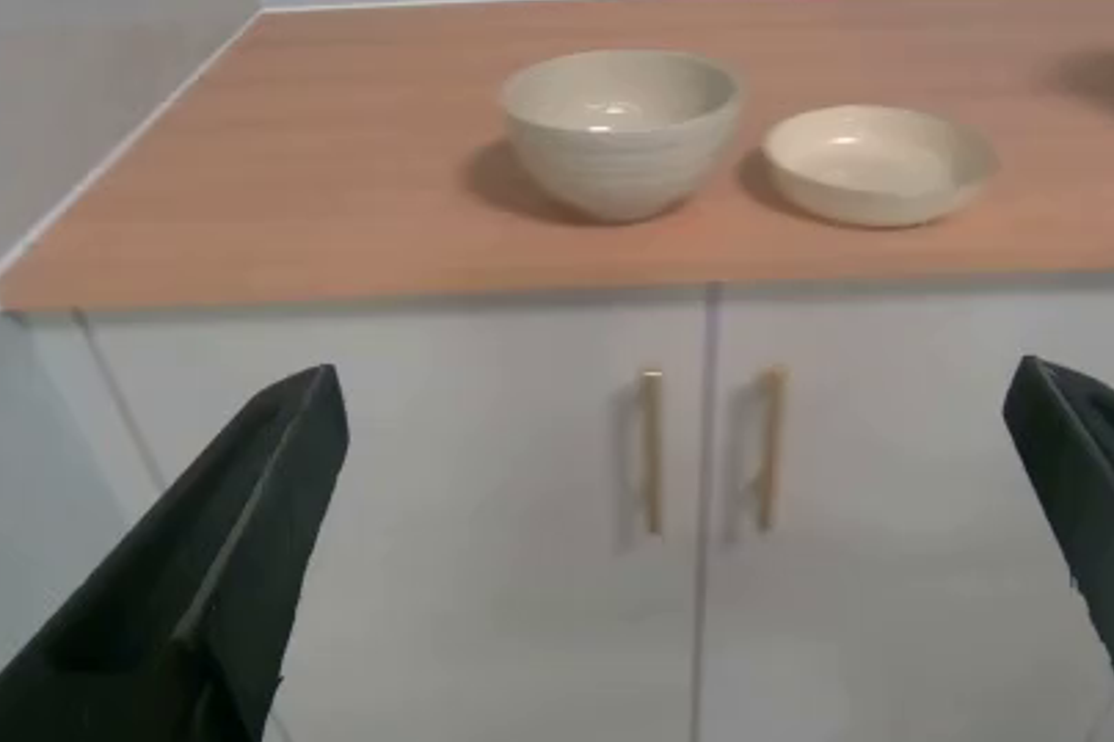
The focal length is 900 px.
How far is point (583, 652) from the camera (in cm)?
78.3
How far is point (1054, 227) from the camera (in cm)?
53.4
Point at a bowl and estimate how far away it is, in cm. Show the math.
Position in the image: (596, 158)
Edge pixels: (511, 136), (729, 136)
Apparent size = 729 - 511 = 218 px
Actual size ≈ 11.9 cm
Distance = focal length · actual size / apparent size = 900 · 11.9 / 218 = 49.1 cm
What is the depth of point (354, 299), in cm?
53.0
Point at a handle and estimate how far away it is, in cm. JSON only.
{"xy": [773, 379], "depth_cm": 57.4}
